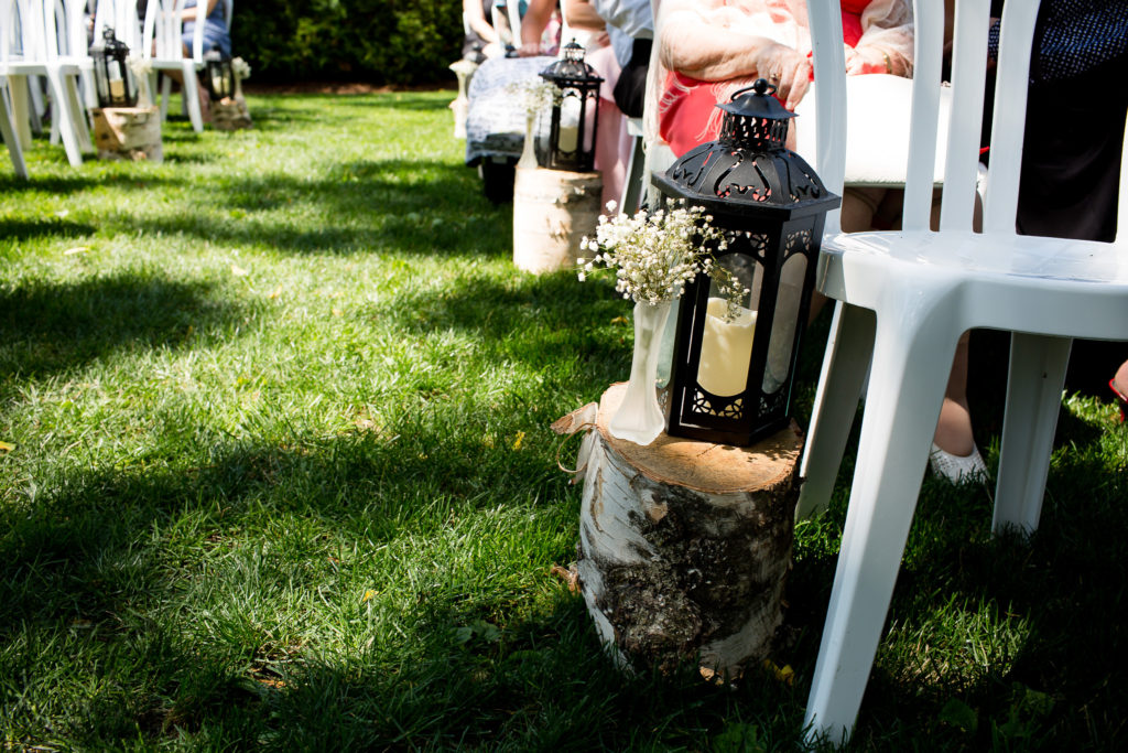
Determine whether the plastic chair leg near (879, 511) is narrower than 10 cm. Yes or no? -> yes
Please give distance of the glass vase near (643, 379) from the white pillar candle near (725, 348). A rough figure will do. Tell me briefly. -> It's about 9 cm.
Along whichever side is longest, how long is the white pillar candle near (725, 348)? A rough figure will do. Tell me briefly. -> That's around 10 cm.
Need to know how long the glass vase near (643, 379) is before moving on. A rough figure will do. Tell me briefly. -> 14 cm.
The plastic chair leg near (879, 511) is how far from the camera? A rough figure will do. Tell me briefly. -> 104 cm or so.
